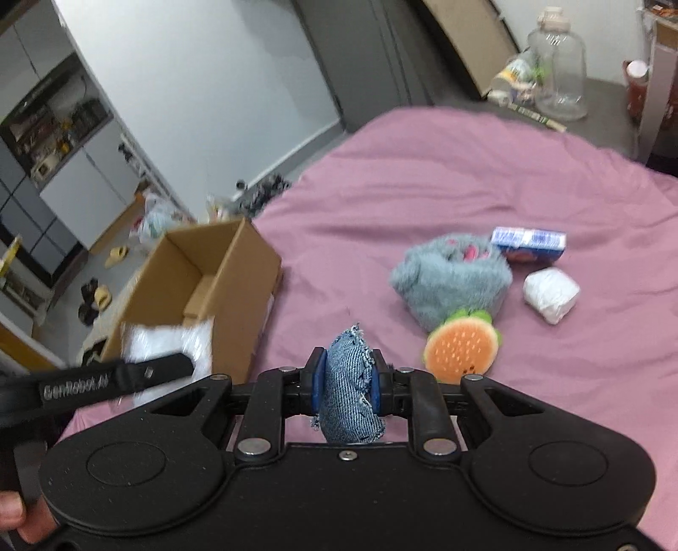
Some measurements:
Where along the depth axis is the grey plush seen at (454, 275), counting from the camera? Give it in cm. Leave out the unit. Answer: 23.6
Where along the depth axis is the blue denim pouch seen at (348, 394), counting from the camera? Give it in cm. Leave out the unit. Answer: 11.7
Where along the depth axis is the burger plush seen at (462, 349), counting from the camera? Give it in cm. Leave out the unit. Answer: 22.0
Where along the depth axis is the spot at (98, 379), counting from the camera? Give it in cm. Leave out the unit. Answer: 9.7
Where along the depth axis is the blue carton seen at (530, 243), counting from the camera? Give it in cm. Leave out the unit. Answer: 24.7
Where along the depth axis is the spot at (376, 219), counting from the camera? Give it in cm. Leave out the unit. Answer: 38.1
